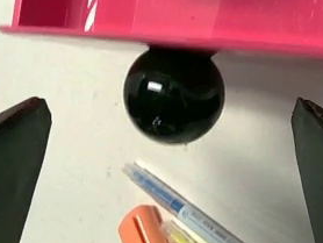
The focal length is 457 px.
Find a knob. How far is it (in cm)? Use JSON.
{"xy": [172, 94], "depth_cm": 12.8}
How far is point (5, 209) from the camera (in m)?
0.12
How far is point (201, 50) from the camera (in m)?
0.13
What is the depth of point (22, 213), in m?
0.13
